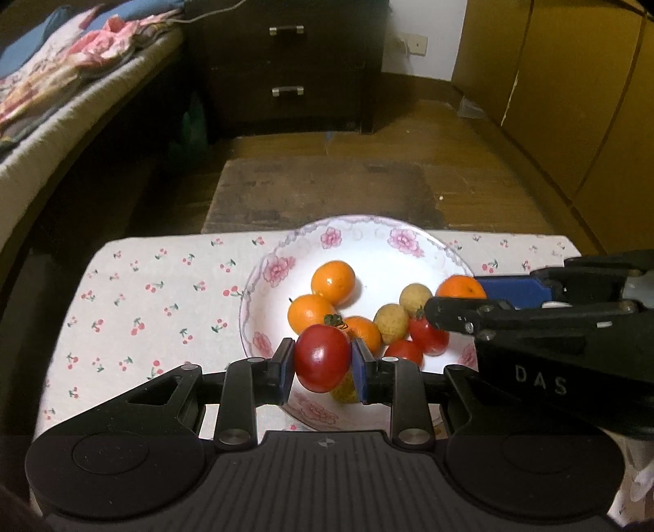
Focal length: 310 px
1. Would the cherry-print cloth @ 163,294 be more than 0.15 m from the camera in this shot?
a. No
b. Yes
b.
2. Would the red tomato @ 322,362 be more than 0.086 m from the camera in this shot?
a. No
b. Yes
b.
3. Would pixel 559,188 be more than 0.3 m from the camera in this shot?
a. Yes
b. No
a.
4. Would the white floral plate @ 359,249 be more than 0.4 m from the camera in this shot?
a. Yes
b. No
b.
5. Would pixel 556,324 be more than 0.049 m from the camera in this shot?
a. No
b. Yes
b.
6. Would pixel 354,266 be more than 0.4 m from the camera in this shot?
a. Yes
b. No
b.
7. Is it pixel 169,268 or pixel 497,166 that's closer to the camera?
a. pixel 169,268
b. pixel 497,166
a.
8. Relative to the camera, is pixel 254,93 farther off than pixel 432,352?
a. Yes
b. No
a.
